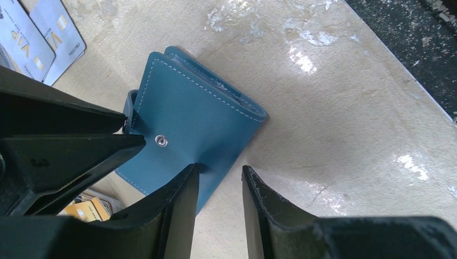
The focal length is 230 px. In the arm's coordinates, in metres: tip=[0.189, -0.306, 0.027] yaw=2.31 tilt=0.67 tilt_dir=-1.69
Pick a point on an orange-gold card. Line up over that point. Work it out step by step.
Orange-gold card: pixel (89, 209)
Where the gripper would land: (220, 169)
Offset right in the image ≈ -0.142 m
Offset up in the image ≈ -0.077 m
Image right, in the arm's axes = (cos(yaw), sin(yaw)) = (cos(2.31), sin(2.31)) = (-0.674, 0.739)
Image up, in the arm's axes = (-sin(yaw), cos(yaw)) = (-0.739, -0.674)
Move = offset right * image right + offset up * image up = -0.142 * (-0.674, 0.739) + (-0.077) * (-0.739, -0.674) = (0.153, -0.053) m
New position = tip + move = (0.189, -0.306) + (0.153, -0.053) = (0.342, -0.359) m
Length of the move = sqrt(0.153^2 + (-0.053)^2) = 0.162 m
Lined up before the move (within 0.02 m)? 0.162 >= 0.02, so no
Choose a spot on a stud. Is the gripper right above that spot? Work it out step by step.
Stud: pixel (160, 141)
Where the gripper would land: (220, 169)
Offset right in the image ≈ -0.040 m
Offset up in the image ≈ 0.016 m
Image right, in the arm's axes = (cos(yaw), sin(yaw)) = (cos(2.31), sin(2.31)) = (-0.674, 0.739)
Image up, in the arm's axes = (-sin(yaw), cos(yaw)) = (-0.739, -0.674)
Move = offset right * image right + offset up * image up = -0.040 * (-0.674, 0.739) + 0.016 * (-0.739, -0.674) = (0.015, -0.040) m
New position = tip + move = (0.189, -0.306) + (0.015, -0.040) = (0.204, -0.346) m
Length of the move = sqrt(0.015^2 + (-0.040)^2) = 0.043 m
Lined up (within 0.02 m)? 0.043 >= 0.02, so no
